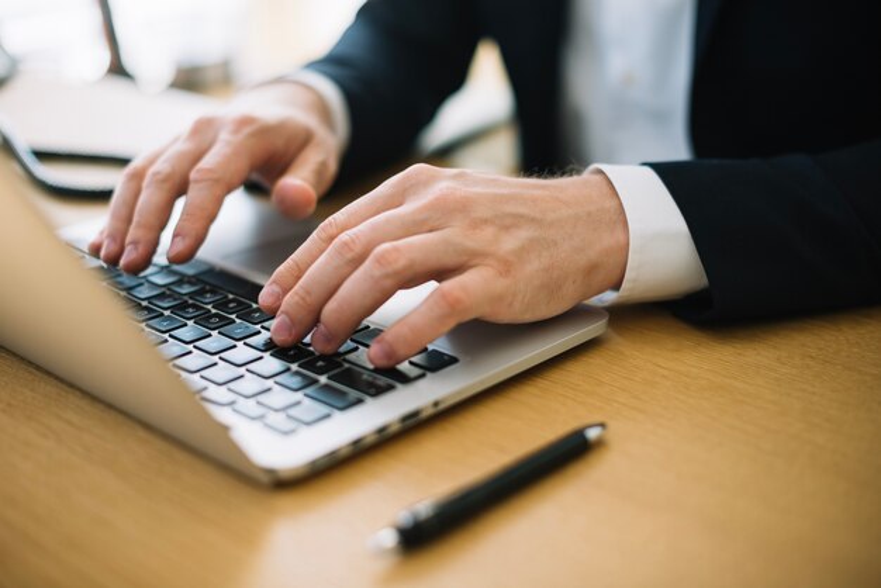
Checking: how far is the white shirt cuff seen at 652,239 from my camera right now? Round it. about 73 centimeters
How wide is the white shirt cuff seen at 652,239, so I know how far to open the claw? Round it. about 8 centimeters
What width must the gripper clear to close on the black pen? Round it. about 1 centimeter
Distance from camera: which is greater, the laptop keyboard or the black pen? the laptop keyboard
